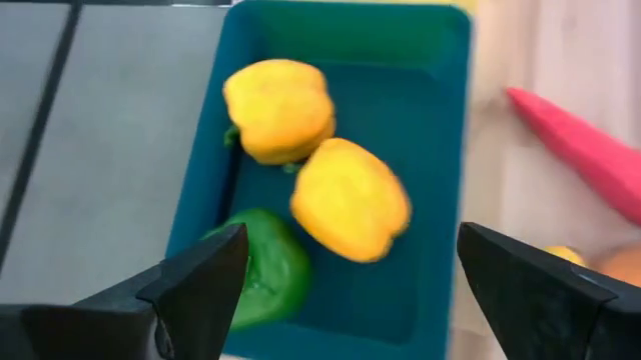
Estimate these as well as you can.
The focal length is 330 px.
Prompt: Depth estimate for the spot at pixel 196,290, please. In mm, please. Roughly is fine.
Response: From the viewpoint of this photo, the spot at pixel 196,290 is 73 mm away.

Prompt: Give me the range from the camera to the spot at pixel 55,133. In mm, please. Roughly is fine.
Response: From the viewpoint of this photo, the spot at pixel 55,133 is 334 mm away.

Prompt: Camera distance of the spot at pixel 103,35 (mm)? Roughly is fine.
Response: The spot at pixel 103,35 lies at roughly 352 mm from the camera.

